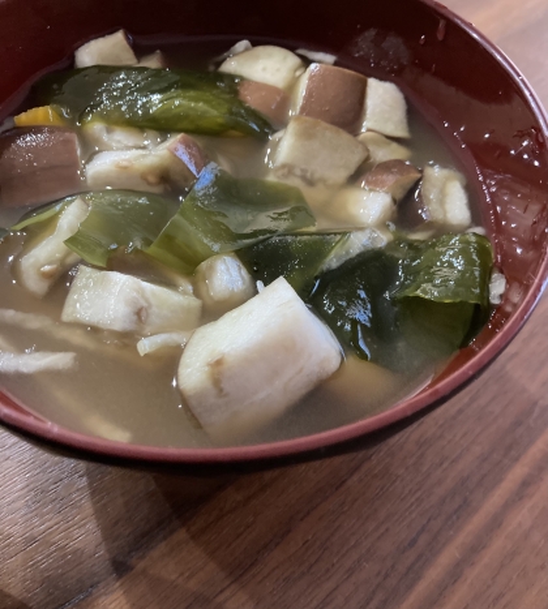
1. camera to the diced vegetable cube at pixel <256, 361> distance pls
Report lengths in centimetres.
The diced vegetable cube at pixel <256, 361> sits about 15.6 cm away.
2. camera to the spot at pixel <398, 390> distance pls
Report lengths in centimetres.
The spot at pixel <398, 390> sits about 16.8 cm away.
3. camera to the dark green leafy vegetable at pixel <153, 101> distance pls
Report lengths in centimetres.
The dark green leafy vegetable at pixel <153, 101> sits about 20.1 cm away.
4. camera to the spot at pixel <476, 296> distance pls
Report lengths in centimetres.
The spot at pixel <476, 296> sits about 16.7 cm away.
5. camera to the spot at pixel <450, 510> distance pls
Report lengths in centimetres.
The spot at pixel <450, 510> sits about 16.8 cm away.
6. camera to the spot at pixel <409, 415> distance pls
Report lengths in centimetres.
The spot at pixel <409, 415> sits about 13.9 cm away.
